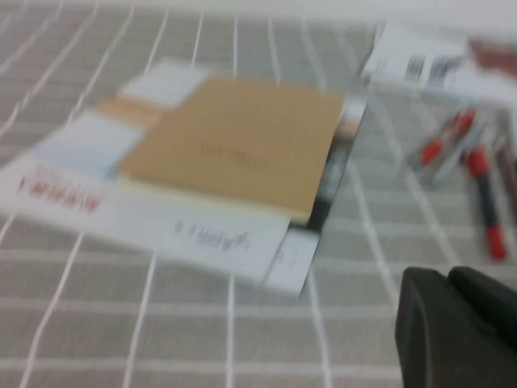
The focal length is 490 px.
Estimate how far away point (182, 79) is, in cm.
51.0
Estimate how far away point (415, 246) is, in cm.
33.0
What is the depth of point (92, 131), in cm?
41.3
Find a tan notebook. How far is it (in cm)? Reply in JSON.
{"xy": [235, 145], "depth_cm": 38.8}
